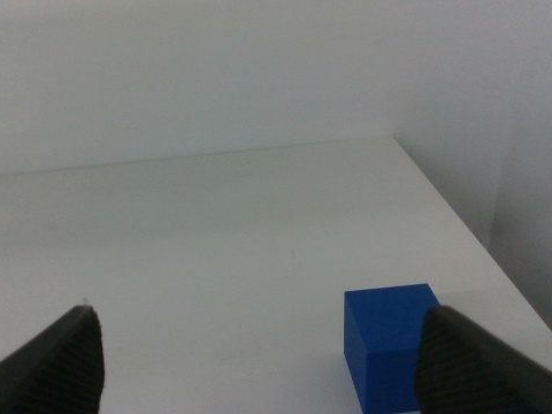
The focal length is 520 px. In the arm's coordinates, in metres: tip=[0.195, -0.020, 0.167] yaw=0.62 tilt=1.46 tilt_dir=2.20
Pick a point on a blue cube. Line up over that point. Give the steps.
Blue cube: at (392, 344)
Going straight down, the gripper lands: below the image
Offset right in the image ~ 0.066 m
Offset up in the image ~ 0.117 m
Image right, in the arm's axes = (cos(yaw), sin(yaw)) = (cos(0.62), sin(0.62)) = (0.814, 0.581)
Image up, in the arm's axes = (-sin(yaw), cos(yaw)) = (-0.581, 0.814)
Move = offset right * image right + offset up * image up = 0.066 * (0.814, 0.581) + 0.117 * (-0.581, 0.814) = (-0.014, 0.134) m
Target = tip + move = (0.195, -0.020) + (-0.014, 0.134) = (0.181, 0.114) m
Length of the move = sqrt((-0.014)**2 + 0.134**2) = 0.135 m
Lined up before moving (within 0.02 m)? 0.135 >= 0.02, so no
